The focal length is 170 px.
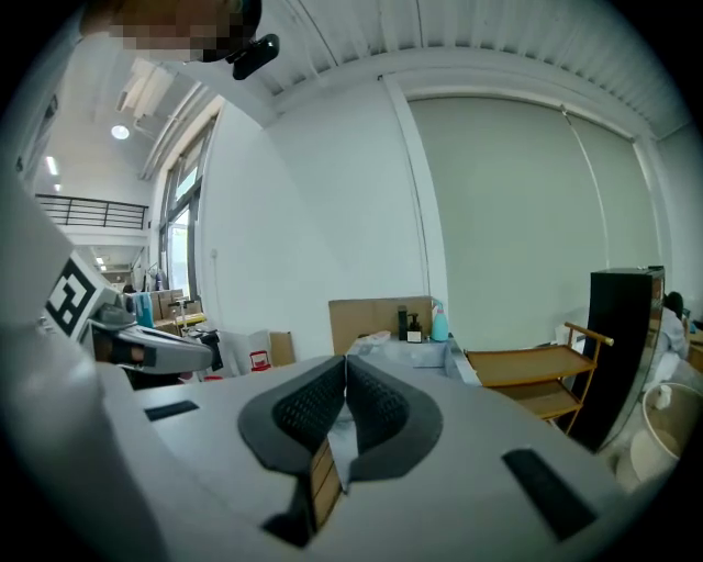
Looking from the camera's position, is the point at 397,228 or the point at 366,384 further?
the point at 397,228

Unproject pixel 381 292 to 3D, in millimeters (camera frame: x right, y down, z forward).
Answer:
(171, 82, 930)

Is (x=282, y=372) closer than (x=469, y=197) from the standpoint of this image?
Yes

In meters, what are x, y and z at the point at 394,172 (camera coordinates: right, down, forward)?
(0.255, -0.622, 0.865)

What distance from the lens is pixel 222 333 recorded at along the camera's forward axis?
1.099 metres

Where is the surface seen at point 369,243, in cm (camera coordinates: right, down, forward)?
(10.3, -20.2, 93.7)

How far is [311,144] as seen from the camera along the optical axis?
3.331 feet

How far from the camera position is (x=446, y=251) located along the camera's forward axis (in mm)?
962

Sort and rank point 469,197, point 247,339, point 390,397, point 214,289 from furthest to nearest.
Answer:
point 214,289
point 247,339
point 469,197
point 390,397

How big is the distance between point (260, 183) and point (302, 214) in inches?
22.19

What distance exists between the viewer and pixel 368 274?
3.109 ft

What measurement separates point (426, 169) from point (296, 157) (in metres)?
0.936

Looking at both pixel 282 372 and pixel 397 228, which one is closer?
pixel 282 372

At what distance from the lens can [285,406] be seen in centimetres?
5.7

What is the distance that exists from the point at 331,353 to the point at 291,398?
1.096m

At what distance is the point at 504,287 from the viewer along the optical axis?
2.812ft

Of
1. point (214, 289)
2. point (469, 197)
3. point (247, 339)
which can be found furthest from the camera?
point (214, 289)

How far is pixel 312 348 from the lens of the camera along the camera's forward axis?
3.586 ft

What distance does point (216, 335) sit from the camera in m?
0.930

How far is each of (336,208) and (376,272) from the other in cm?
47.2

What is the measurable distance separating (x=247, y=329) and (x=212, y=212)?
1.326 metres

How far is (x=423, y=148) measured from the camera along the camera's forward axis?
30.65 inches

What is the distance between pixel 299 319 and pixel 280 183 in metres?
1.028
